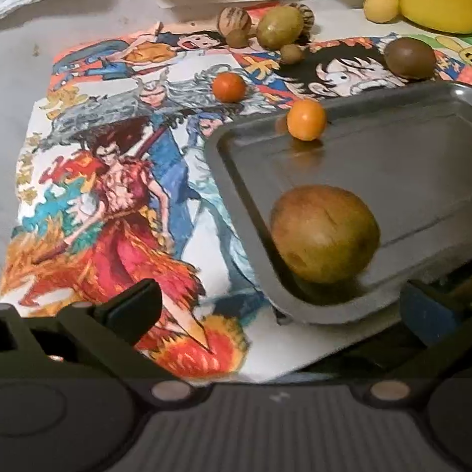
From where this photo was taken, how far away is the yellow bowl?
20 inches
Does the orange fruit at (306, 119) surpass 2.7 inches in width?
no
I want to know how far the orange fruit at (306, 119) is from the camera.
12 inches
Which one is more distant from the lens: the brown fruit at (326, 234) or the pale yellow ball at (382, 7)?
the pale yellow ball
